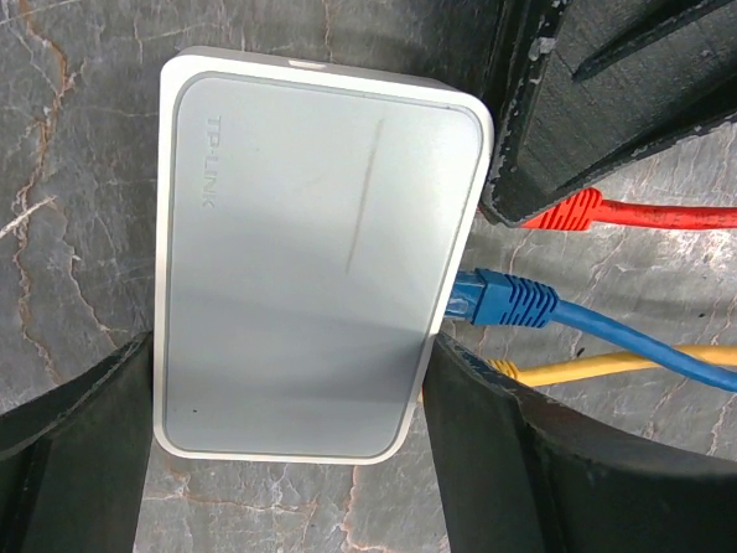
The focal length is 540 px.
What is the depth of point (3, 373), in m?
0.151
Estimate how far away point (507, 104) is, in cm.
10.9
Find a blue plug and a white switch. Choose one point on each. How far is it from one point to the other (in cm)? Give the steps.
Blue plug: at (503, 299), depth ≈ 14.0 cm
White switch: at (313, 262), depth ≈ 12.2 cm
Gap in the image plane ≈ 5.1 cm
Depth gap = 14.0 - 12.2 = 1.8 cm
Distance = √(gap in the image plane² + depth gap²) = √(5.1² + 1.8²) = 5.4 cm
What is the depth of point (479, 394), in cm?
10.1
